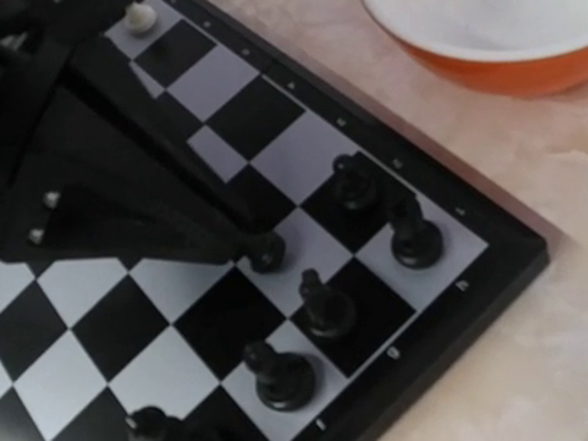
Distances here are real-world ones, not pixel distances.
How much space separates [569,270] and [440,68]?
0.083m

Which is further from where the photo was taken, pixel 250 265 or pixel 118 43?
pixel 118 43

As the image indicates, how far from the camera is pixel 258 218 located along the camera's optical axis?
273 millimetres

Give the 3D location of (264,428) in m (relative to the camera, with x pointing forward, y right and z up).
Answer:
(0.231, -0.010, -0.067)

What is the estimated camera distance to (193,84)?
32.1cm

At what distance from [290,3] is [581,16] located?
140 mm

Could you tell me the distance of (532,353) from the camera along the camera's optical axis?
232mm

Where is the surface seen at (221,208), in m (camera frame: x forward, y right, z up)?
(0.243, -0.024, 0.004)

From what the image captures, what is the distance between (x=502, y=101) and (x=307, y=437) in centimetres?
15.2

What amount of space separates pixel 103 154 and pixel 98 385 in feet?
0.316

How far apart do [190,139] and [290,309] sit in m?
0.094

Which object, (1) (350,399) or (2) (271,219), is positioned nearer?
(1) (350,399)

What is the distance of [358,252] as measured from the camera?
0.252 metres

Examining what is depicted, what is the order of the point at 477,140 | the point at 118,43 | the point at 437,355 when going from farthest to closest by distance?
the point at 118,43
the point at 477,140
the point at 437,355

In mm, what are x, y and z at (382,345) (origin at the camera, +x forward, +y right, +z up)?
(233, 28, -40)

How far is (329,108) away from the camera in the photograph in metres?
0.289

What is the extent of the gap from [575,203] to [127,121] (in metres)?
0.157

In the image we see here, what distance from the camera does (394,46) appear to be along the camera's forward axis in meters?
0.316

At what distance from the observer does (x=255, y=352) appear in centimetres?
20.9

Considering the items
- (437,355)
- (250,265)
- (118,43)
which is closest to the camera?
(437,355)

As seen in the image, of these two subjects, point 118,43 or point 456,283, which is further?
point 118,43

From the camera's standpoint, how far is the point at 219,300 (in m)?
0.261

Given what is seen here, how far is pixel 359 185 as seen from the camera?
0.837 feet
